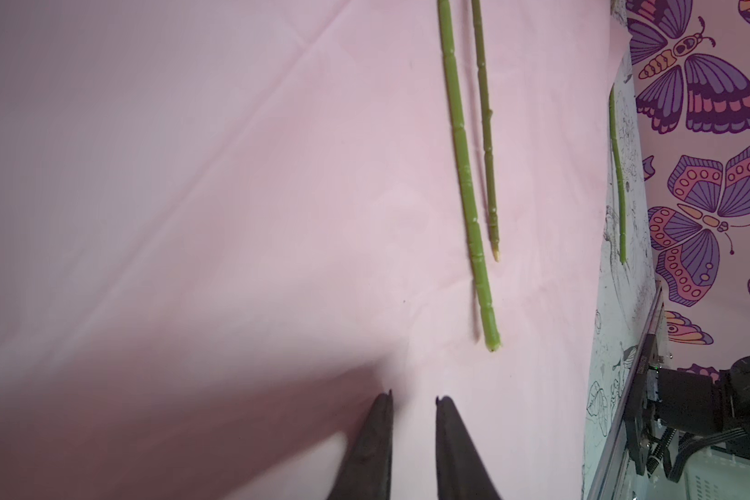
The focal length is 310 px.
From the lens, the stem at (454, 103) is about 12.6 centimeters away.
To point right at the stem at (454, 103), I need to shift 1.9 centimeters to the right and 7.8 centimeters up.
The gap from the gripper tips to the pink paper sheet at (229, 264) is around 6.5 centimeters.
